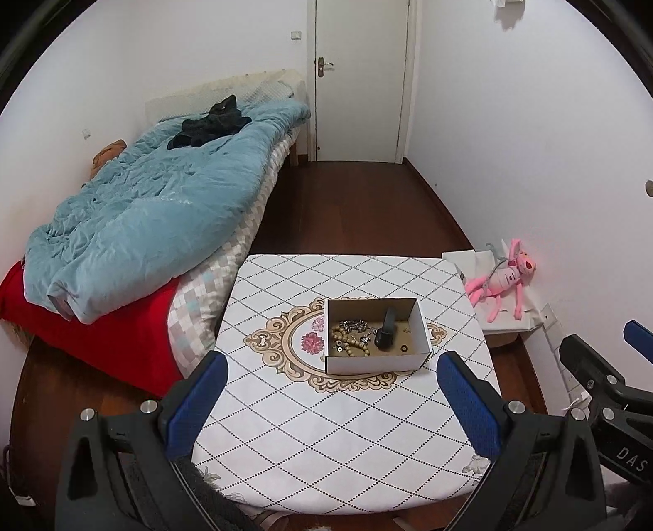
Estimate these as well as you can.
### Say the depth of the pink plush toy near (505, 282). Report lengths in mm.
826

### Can you tell how far the table near (328, 444) is from the camera? Report lengths in mm.
329

### Compute the norm of the vector from the table near (328, 444) to the blue duvet near (154, 212). Report lengths in mm.
612

### From where this photo was taken, how far away is the spot at pixel (174, 453)? Report lengths in mm.
53

### is the camera less than 900 millimeters away from the blue duvet near (154, 212)
Return a boolean.
true

### Camera distance of the spot at pixel (477, 371)? Report lengths in mm.
407

### I need to know: is the spot at pixel (140, 160) over 500 millimeters from the camera? Return a boolean.
true

### Tell me whether the spot at pixel (538, 276) is closer to the camera than the spot at pixel (255, 93). Return a boolean.
true

